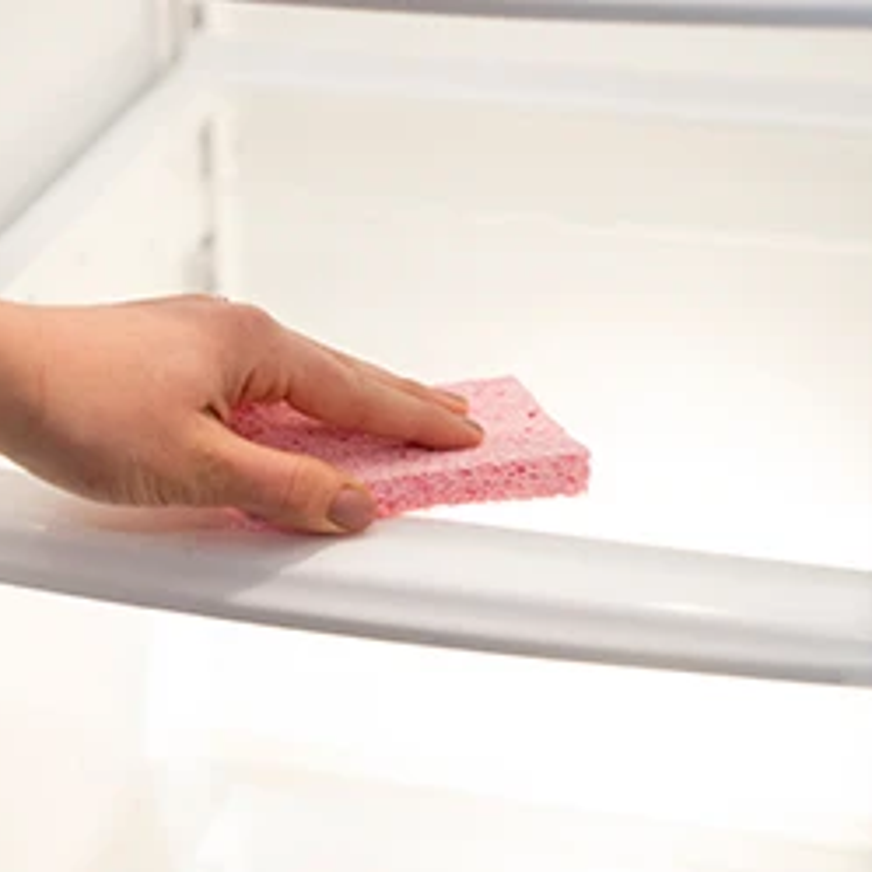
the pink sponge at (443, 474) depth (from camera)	0.9m
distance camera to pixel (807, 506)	1.3m
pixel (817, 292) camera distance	1.3m
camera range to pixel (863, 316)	1.3m
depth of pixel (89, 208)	1.1m
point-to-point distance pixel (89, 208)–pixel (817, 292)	0.3m
